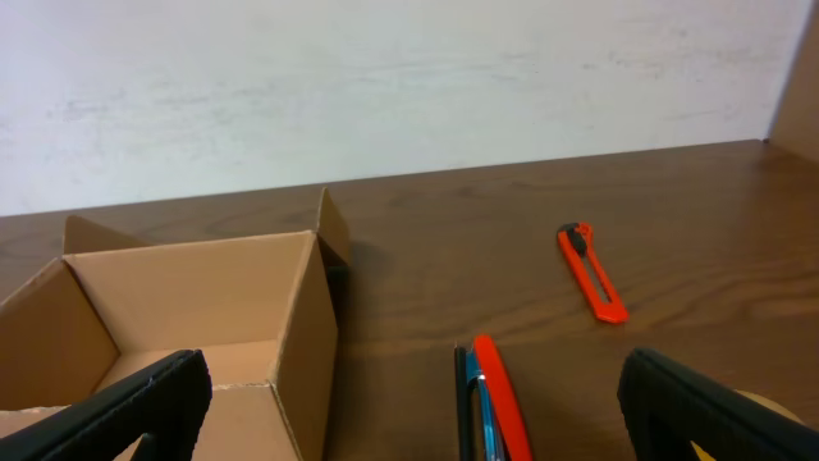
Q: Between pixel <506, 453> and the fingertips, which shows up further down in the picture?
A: Pixel <506, 453>.
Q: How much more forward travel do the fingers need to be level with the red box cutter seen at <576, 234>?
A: ~0.308 m.
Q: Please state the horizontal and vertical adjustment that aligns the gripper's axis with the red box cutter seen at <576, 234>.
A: Right: 0.171 m, then down: 0.109 m.
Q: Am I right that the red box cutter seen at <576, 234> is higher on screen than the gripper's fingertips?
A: Yes.
